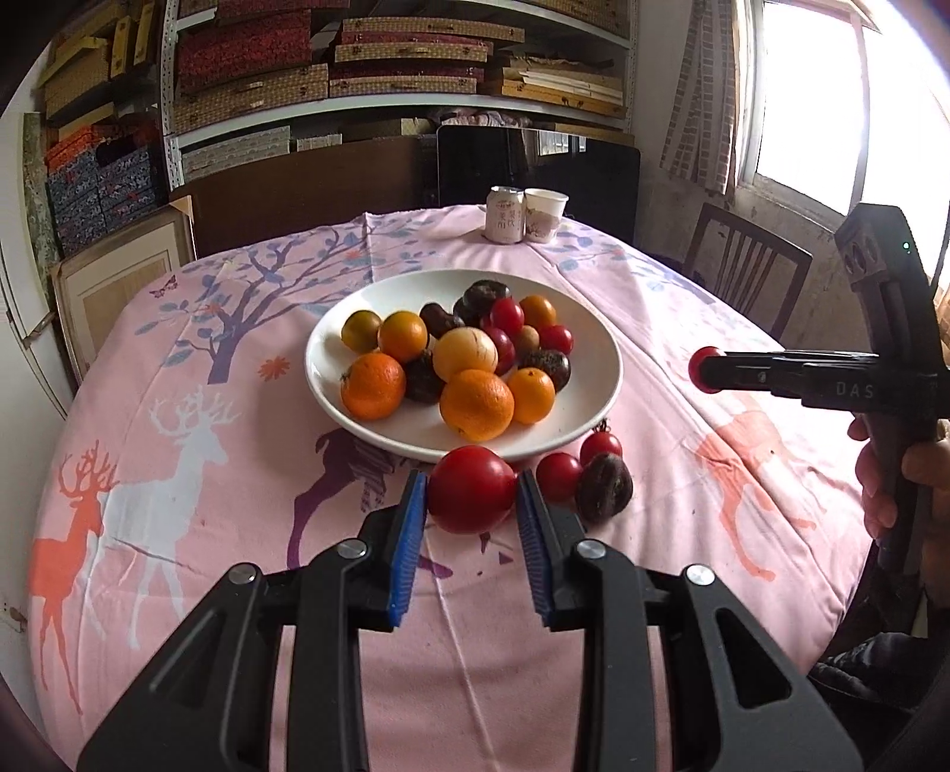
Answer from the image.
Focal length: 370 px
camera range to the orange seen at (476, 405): 0.22 m
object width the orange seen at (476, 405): 0.05 m
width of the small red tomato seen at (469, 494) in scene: 0.03 m
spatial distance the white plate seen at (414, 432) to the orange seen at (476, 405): 0.05 m
